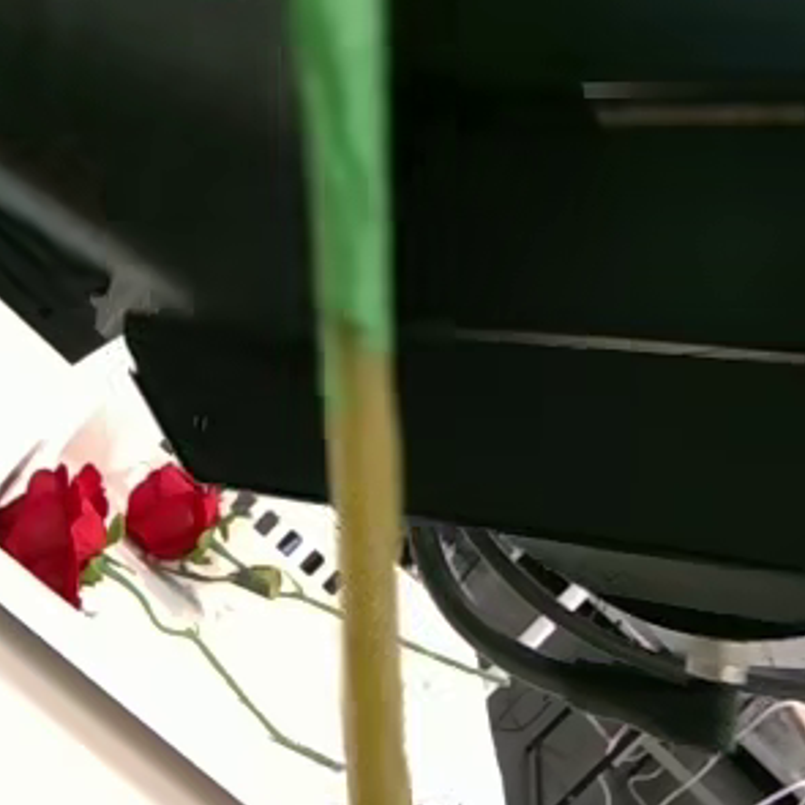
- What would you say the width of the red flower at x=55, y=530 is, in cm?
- Best guess: 5.8 centimetres.
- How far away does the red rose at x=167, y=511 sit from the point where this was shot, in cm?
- The red rose at x=167, y=511 sits about 76.7 centimetres away.
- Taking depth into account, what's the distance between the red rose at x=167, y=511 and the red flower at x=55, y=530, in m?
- About 0.153 metres, straight-line.
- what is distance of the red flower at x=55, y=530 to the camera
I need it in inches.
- That's 24.3 inches.
